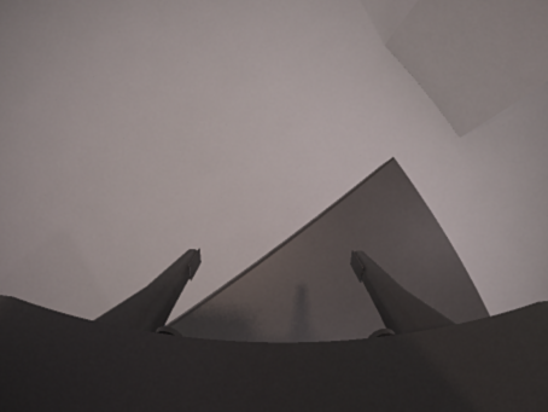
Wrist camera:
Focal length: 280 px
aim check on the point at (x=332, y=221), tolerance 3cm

no

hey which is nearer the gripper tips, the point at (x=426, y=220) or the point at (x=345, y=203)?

point at (x=345, y=203)

